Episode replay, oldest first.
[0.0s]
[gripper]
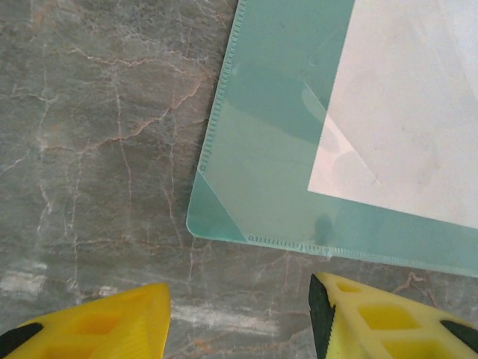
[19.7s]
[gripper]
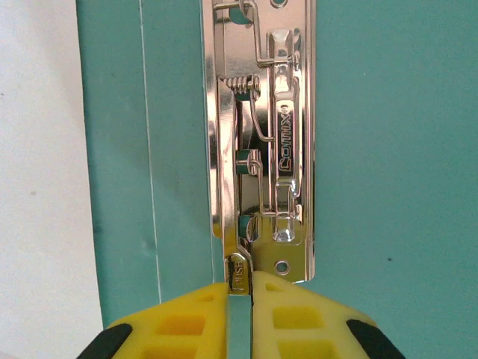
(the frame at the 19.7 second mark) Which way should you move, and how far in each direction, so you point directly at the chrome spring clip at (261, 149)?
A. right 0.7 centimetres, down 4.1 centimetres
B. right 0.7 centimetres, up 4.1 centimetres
B
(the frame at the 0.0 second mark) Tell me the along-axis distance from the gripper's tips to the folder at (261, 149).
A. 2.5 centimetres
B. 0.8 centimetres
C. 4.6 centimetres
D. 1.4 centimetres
C
